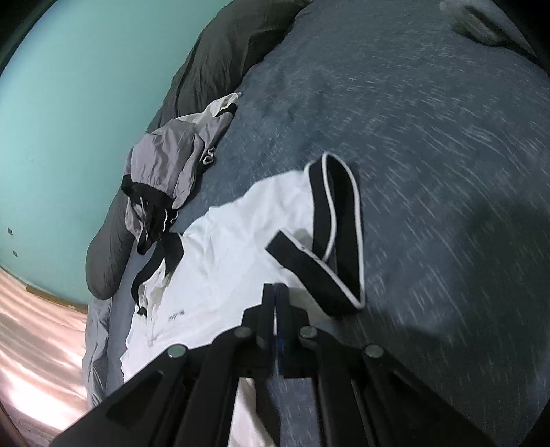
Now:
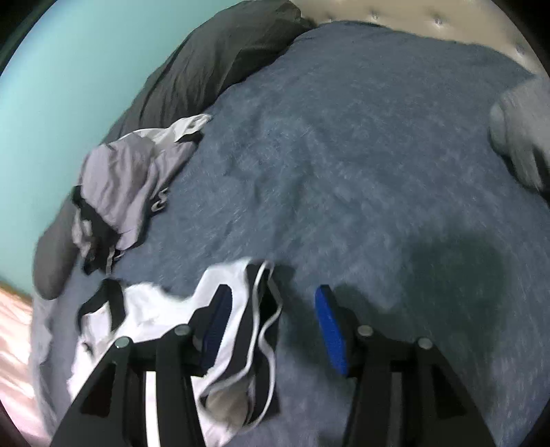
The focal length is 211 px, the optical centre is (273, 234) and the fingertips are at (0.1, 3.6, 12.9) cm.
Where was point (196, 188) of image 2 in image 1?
[240, 136]
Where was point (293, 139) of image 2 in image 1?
[311, 75]
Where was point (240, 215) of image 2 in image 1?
[280, 131]
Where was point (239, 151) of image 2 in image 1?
[271, 100]
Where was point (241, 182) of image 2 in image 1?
[277, 116]
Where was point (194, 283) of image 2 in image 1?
[248, 188]
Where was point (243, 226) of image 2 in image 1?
[284, 136]
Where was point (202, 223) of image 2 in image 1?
[249, 153]
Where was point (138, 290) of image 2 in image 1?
[195, 225]
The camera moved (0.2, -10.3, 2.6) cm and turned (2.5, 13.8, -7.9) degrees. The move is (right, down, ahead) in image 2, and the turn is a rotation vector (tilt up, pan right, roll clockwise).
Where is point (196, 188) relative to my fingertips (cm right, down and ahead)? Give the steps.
Same point in image 1: (240, 136)
Lens distortion: too large to triangulate
Depth ~ 30.7 cm
Right of the camera ~ -11.9 cm
Down from the camera ~ -7.1 cm
Offset = (right, down, depth) - fingertips = (-11.9, -7.1, 30.7) - (0.1, 3.6, 12.9) = (-12.0, -10.7, 17.8) cm
Between the fingers? no
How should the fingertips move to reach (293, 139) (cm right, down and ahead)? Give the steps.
Same point in image 1: (311, 75)
Lens distortion: too large to triangulate
Depth ~ 24.4 cm
Right of the camera ~ 2.6 cm
Down from the camera ~ -11.9 cm
Offset = (right, down, depth) - fingertips = (2.6, -11.9, 24.4) - (0.1, 3.6, 12.9) = (2.5, -15.5, 11.5) cm
Between the fingers? no
